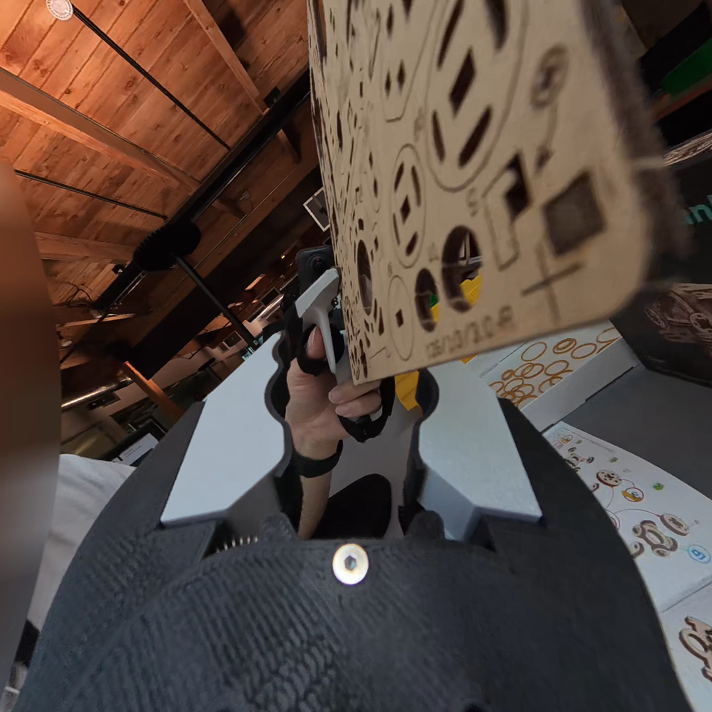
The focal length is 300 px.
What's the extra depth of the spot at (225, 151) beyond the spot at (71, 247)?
0.6 m.

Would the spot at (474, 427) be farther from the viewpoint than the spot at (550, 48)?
Yes.

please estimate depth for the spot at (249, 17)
2.7 m.

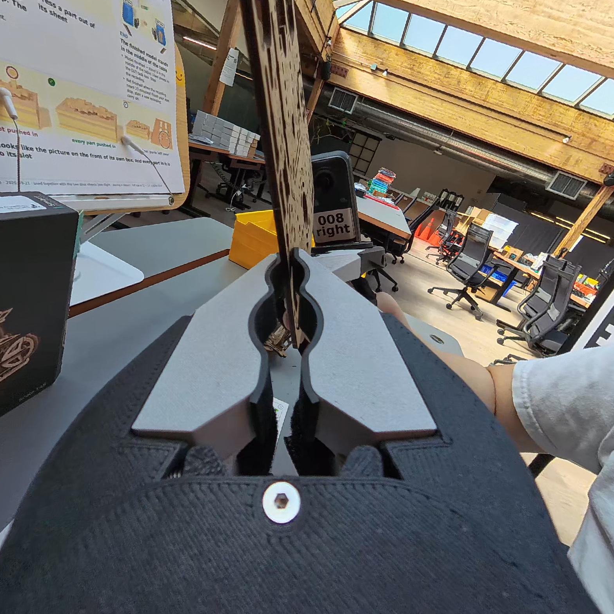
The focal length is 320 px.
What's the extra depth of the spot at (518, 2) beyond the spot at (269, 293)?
3.1 m.

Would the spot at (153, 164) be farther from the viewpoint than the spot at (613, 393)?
Yes.

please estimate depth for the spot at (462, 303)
4.4 m.

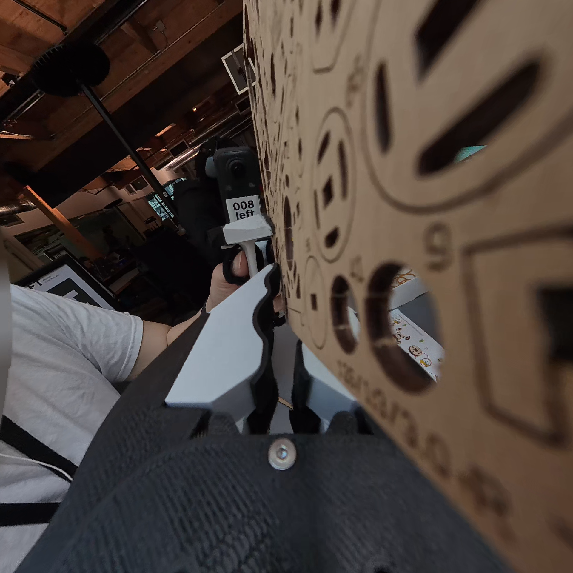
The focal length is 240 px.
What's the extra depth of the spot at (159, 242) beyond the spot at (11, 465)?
1.2 m.

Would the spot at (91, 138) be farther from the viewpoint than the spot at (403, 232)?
Yes.

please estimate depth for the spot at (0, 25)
2.6 m.

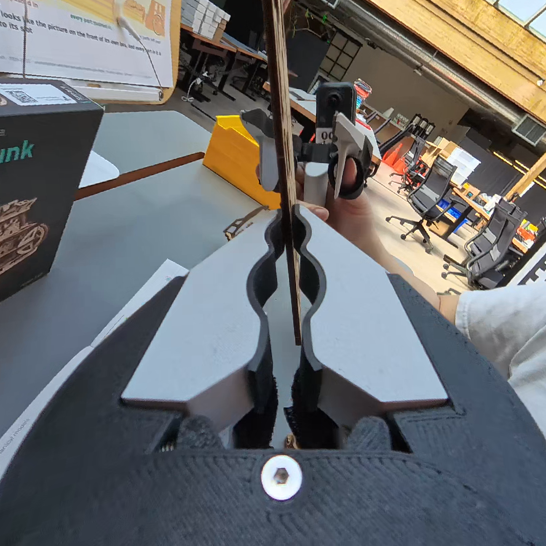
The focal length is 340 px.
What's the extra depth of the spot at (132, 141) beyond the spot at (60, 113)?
0.4 m.

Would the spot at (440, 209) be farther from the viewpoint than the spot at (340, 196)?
Yes.

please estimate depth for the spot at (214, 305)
0.1 m.

